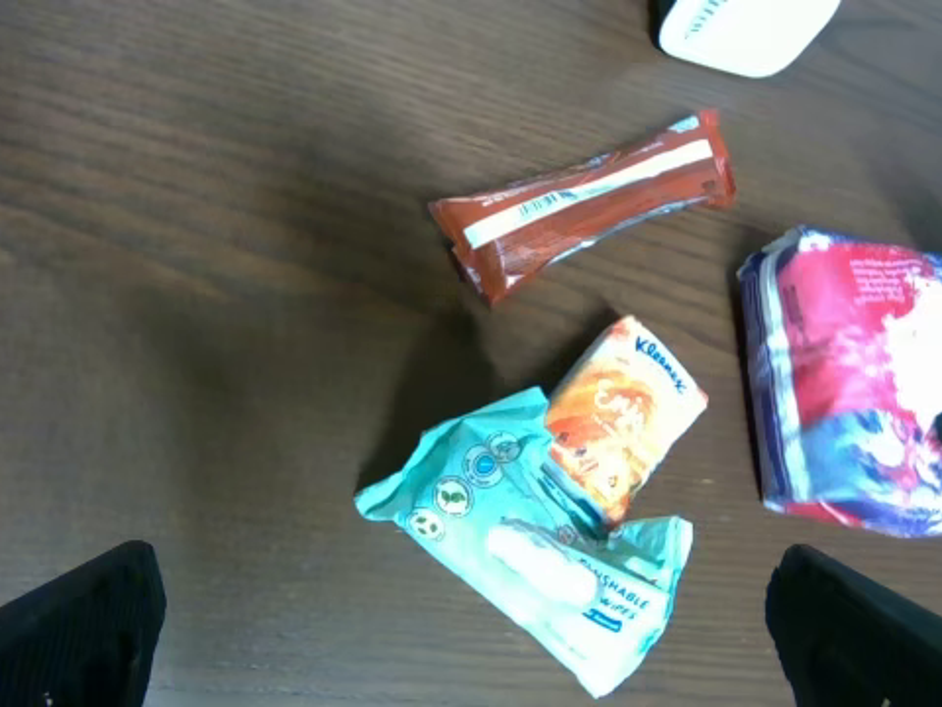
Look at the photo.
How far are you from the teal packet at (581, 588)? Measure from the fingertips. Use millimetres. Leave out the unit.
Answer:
131
